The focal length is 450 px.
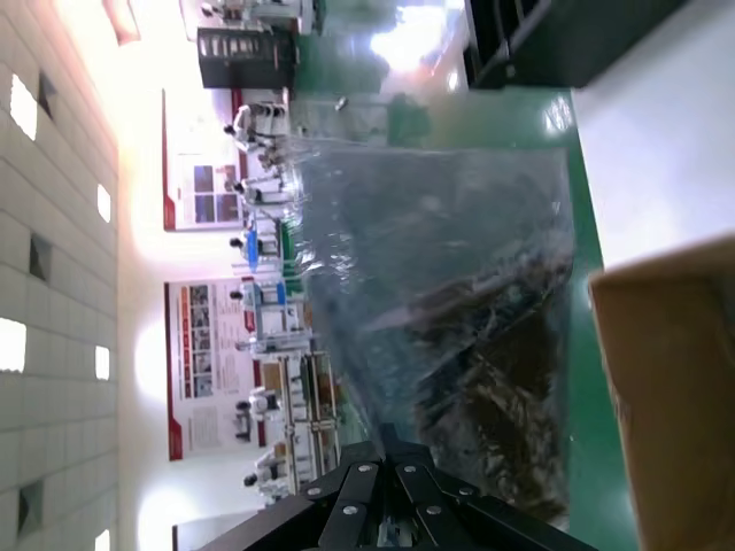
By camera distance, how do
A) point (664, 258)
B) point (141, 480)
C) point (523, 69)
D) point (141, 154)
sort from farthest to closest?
1. point (141, 154)
2. point (141, 480)
3. point (523, 69)
4. point (664, 258)

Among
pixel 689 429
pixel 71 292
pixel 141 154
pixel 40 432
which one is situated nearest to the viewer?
pixel 689 429

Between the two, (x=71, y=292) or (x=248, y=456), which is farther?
(x=248, y=456)

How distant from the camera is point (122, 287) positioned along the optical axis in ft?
24.20

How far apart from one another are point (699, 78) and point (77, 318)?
693.6 centimetres

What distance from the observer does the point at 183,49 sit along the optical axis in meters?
8.15

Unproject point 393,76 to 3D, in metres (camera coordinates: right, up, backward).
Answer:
(0.231, 1.580, -3.601)

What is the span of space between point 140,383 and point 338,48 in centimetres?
581.4

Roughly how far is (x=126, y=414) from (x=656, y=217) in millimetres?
8039

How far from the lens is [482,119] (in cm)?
239.6

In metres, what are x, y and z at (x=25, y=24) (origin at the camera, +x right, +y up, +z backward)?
(-4.075, 2.994, -5.373)

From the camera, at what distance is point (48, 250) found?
17.728 ft

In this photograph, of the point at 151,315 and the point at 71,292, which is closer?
the point at 71,292

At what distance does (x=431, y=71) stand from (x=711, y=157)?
2787mm

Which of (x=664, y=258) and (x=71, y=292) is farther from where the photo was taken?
(x=71, y=292)

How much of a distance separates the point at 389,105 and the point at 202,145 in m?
5.34

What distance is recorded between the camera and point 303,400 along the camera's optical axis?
6.51m

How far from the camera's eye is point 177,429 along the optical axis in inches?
282.43

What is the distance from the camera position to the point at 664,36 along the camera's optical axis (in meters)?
0.47

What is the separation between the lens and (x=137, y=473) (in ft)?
22.69

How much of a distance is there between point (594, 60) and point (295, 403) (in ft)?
21.43

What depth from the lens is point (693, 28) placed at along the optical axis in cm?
43.5

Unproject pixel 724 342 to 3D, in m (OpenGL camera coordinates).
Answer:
(0.321, -0.062, -0.398)
